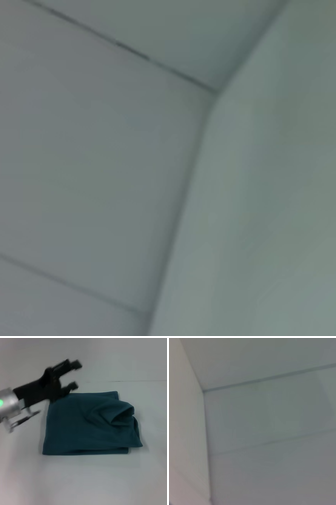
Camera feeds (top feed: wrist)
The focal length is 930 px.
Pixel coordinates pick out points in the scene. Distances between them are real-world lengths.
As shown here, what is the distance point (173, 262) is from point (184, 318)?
175 millimetres

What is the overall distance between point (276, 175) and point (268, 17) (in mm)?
393

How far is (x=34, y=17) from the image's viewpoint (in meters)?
1.322

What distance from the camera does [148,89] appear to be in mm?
1343

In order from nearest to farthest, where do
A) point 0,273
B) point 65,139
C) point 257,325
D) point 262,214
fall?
point 257,325
point 262,214
point 0,273
point 65,139

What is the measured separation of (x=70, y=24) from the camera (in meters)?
1.340

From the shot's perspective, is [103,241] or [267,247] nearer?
[267,247]

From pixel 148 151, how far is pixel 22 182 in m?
0.188

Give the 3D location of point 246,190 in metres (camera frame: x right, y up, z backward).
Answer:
(0.083, -0.024, -0.999)

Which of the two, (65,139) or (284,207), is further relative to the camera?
(65,139)

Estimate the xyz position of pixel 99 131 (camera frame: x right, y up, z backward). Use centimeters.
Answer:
(-9.2, 4.9, -127.6)

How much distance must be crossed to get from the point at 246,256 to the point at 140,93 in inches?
19.51

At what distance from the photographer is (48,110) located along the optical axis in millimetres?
1264

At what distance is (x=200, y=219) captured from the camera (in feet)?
3.725

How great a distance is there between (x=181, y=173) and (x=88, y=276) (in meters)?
0.218

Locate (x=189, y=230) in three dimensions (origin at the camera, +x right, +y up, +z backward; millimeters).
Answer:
(26, -79, -1173)

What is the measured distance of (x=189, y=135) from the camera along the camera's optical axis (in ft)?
4.370

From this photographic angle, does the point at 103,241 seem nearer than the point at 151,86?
Yes

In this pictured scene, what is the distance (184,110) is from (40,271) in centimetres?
34.6

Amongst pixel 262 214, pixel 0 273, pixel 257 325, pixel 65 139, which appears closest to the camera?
pixel 257 325

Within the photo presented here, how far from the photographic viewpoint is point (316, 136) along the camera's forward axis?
848 mm

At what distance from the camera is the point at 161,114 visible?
4.367 feet

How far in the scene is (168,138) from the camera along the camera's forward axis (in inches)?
51.82
